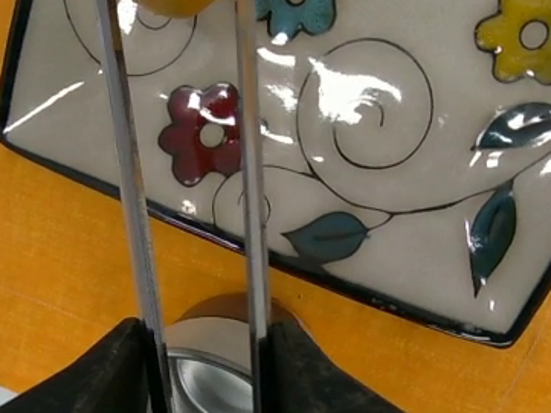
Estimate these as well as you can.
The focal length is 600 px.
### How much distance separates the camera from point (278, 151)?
It's about 0.219 m away.

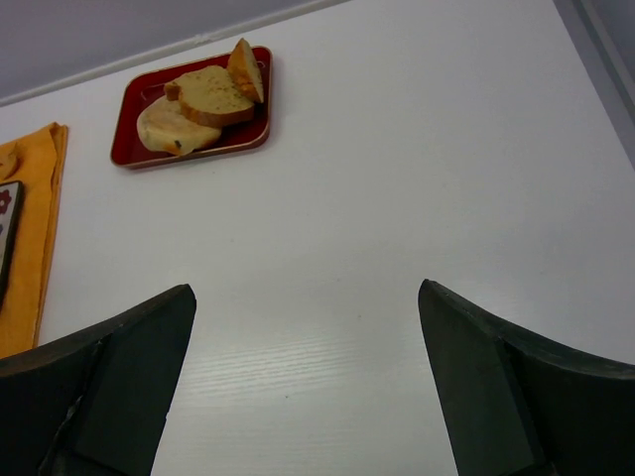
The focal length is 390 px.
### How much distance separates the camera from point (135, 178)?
It's about 0.536 m away.

